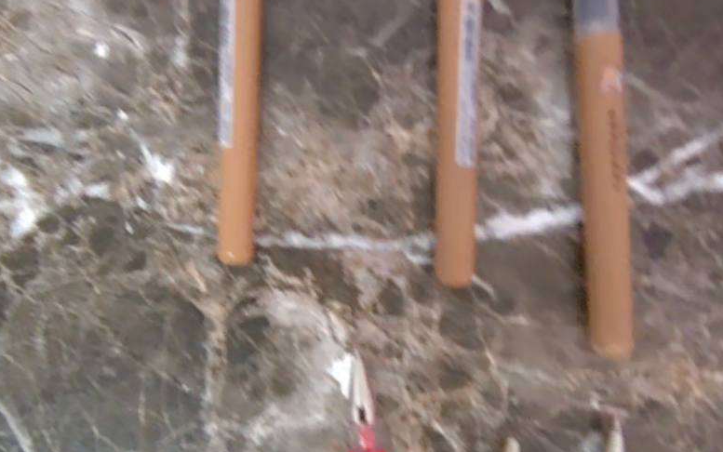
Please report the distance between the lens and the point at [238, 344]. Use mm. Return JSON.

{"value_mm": 178}

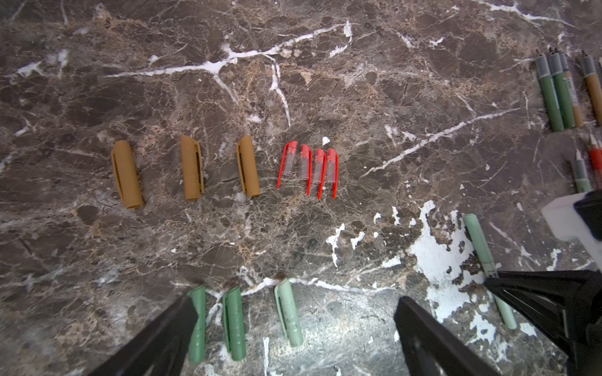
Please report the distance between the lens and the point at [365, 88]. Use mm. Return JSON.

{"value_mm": 263}

